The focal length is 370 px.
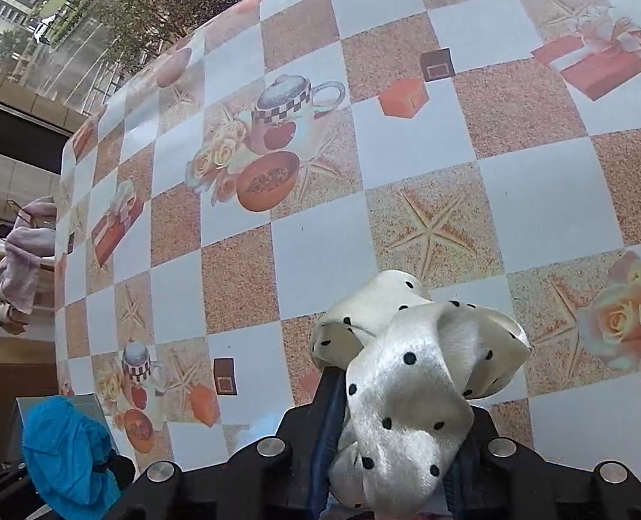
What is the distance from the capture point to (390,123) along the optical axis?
210mm

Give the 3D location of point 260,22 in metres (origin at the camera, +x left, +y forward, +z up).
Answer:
(0.063, 0.279, 0.211)

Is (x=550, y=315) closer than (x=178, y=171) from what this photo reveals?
Yes

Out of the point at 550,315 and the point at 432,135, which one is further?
the point at 432,135

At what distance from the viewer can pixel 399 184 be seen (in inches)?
7.93

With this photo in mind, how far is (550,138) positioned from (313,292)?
161mm

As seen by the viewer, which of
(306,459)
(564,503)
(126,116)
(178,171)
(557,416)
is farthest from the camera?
(126,116)

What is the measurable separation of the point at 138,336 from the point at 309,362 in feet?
0.58

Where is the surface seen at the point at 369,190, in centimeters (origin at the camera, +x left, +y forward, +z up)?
(-2.7, 21.0, 4.0)

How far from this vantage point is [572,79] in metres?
0.16

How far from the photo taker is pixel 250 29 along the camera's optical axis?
284 mm

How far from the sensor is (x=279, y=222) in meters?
0.24

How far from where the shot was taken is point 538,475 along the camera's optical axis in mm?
58

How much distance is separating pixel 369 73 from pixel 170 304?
0.22 m

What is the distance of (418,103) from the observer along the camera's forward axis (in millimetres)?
204

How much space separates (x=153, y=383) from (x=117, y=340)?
0.229 ft

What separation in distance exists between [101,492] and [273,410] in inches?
4.81

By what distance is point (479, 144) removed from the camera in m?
0.18

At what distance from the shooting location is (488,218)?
0.17m

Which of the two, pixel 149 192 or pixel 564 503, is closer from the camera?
pixel 564 503

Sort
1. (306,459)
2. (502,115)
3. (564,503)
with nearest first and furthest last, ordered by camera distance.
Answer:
(564,503)
(306,459)
(502,115)

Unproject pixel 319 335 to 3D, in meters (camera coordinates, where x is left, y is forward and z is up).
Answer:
(0.001, 0.103, -0.021)

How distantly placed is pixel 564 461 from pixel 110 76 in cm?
531.7
